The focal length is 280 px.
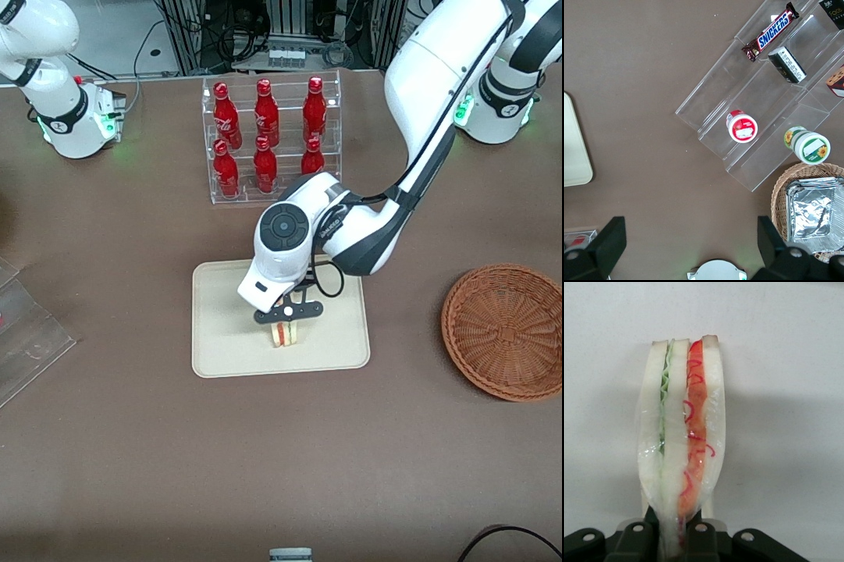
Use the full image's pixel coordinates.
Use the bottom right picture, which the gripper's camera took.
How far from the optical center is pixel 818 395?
222 mm

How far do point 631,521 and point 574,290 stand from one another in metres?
0.164

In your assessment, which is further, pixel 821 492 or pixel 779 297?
pixel 821 492

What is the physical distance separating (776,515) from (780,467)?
0.154ft

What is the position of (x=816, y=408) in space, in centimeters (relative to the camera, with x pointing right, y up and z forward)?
(9.1, 1.1, 22.5)

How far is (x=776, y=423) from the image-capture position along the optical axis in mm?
226

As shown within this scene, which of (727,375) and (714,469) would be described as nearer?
(714,469)

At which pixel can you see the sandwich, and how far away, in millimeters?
(680, 450), 144 millimeters

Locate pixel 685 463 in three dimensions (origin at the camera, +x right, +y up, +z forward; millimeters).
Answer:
(-9, -21, 140)

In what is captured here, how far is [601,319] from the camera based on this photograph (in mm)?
198

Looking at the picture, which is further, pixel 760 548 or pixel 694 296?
pixel 694 296

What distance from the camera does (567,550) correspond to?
0.332 ft

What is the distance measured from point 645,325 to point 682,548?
0.500 feet

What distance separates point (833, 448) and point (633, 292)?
0.200 m

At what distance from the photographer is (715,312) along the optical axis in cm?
20.1

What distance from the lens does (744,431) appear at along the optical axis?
0.227 metres

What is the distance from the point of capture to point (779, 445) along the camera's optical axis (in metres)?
0.232

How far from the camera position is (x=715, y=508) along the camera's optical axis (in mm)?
244
